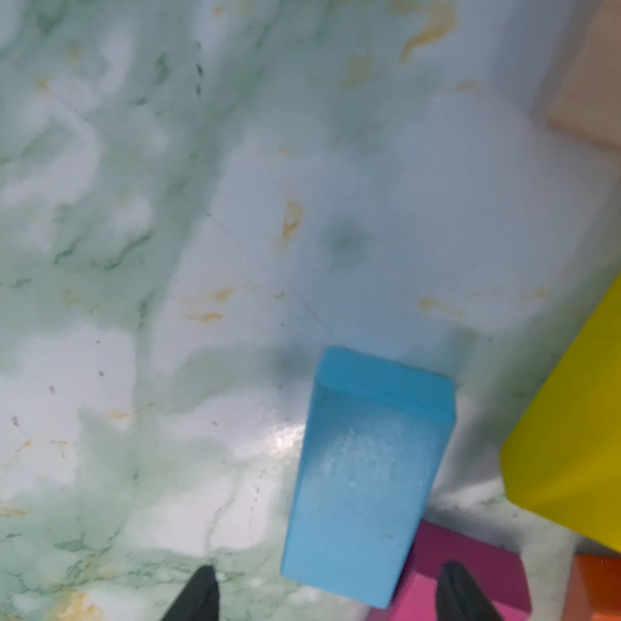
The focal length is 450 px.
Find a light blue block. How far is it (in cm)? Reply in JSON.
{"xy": [382, 411], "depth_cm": 8.7}
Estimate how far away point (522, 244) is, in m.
0.084
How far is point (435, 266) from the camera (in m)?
0.089
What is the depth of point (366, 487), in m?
0.095
